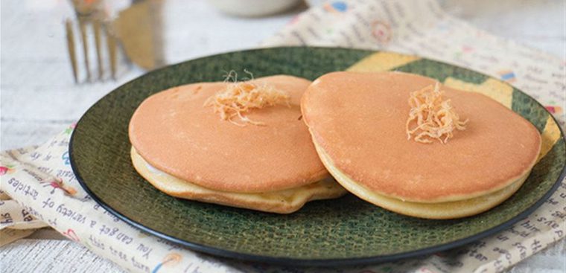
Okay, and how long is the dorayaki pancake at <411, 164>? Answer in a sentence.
I'd guess 4.1in.
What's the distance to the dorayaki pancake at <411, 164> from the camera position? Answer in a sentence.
Its depth is about 18.4in.
